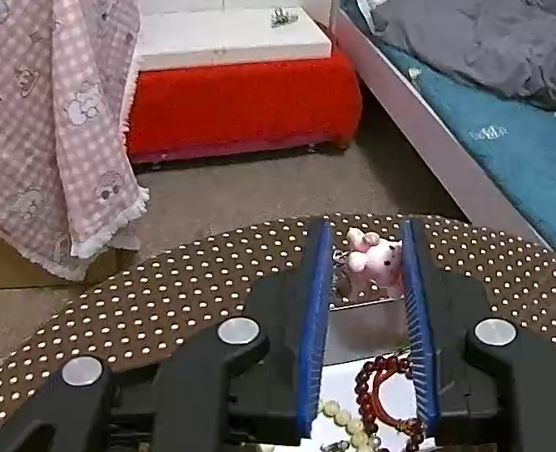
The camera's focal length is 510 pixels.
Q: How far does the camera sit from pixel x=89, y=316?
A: 0.342 m
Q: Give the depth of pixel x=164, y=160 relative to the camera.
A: 1.491 m
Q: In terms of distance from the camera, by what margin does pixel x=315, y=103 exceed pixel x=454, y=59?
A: 0.275 m
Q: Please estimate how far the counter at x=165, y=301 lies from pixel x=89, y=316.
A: 0.056 m
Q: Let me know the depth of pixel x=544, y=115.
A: 1.084 m
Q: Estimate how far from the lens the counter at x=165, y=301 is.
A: 0.358 m
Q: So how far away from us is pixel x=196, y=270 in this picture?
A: 0.380 m
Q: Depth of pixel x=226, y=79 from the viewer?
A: 1.344 m
